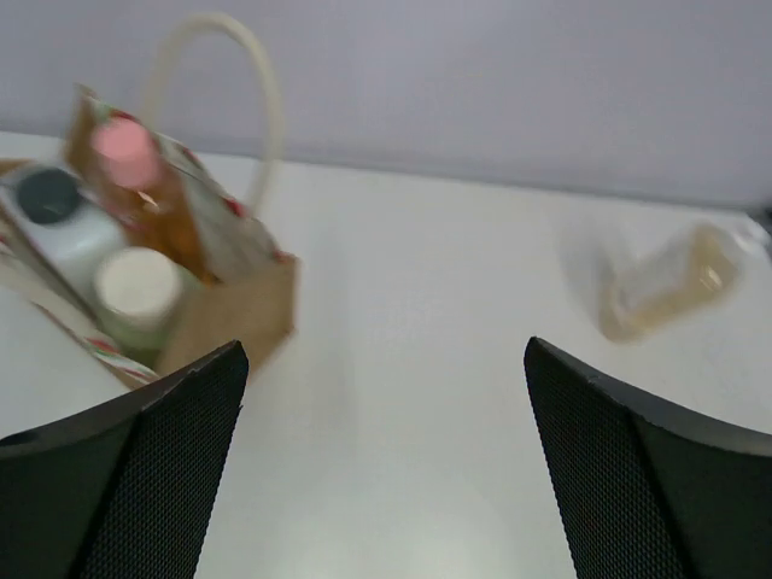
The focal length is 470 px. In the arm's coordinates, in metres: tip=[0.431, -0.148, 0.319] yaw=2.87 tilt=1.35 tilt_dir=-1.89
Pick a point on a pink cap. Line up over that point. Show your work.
Pink cap: pixel (124, 145)
Spot straight below the gripper: (307, 465)
Error right in the image ≈ -0.140 m
Error up in the image ≈ 0.158 m
Image right, in the arm's axes = (cos(yaw), sin(yaw)) = (cos(2.87), sin(2.87)) = (-0.963, 0.268)
Image up, in the arm's axes = (-sin(yaw), cos(yaw)) = (-0.268, -0.963)
Move = error right × image right + error up × image up = -0.140 × (-0.963, 0.268) + 0.158 × (-0.268, -0.963) = (0.092, -0.190) m
Goal = tip + move = (0.431, -0.148) + (0.092, -0.190) = (0.523, -0.338) m
Distance to move = √(0.092² + (-0.190)²) = 0.211 m
Lined up before moving (within 0.02 m)? 0.211 ≥ 0.02, so no
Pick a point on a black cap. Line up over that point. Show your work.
Black cap: pixel (46, 193)
Spot straight below the gripper: (307, 465)
Error right in the image ≈ -0.183 m
Error up in the image ≈ 0.131 m
Image right, in the arm's axes = (cos(yaw), sin(yaw)) = (cos(2.87), sin(2.87)) = (-0.963, 0.268)
Image up, in the arm's axes = (-sin(yaw), cos(yaw)) = (-0.268, -0.963)
Move = error right × image right + error up × image up = -0.183 × (-0.963, 0.268) + 0.131 × (-0.268, -0.963) = (0.141, -0.175) m
Goal = tip + move = (0.431, -0.148) + (0.141, -0.175) = (0.572, -0.323) m
Distance to move = √(0.141² + (-0.175)²) = 0.225 m
Lined up before moving (within 0.02 m)? 0.225 ≥ 0.02, so no
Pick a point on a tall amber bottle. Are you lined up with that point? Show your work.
Tall amber bottle: pixel (142, 192)
Spot straight below the gripper: (307, 465)
Error right in the image ≈ -0.131 m
Error up in the image ≈ 0.142 m
Image right, in the arm's axes = (cos(yaw), sin(yaw)) = (cos(2.87), sin(2.87)) = (-0.963, 0.268)
Image up, in the arm's axes = (-sin(yaw), cos(yaw)) = (-0.268, -0.963)
Move = error right × image right + error up × image up = -0.131 × (-0.963, 0.268) + 0.142 × (-0.268, -0.963) = (0.088, -0.172) m
Goal = tip + move = (0.431, -0.148) + (0.088, -0.172) = (0.519, -0.320) m
Distance to move = √(0.088² + (-0.172)²) = 0.193 m
Lined up (within 0.02 m)? 0.193 ≥ 0.02, so no
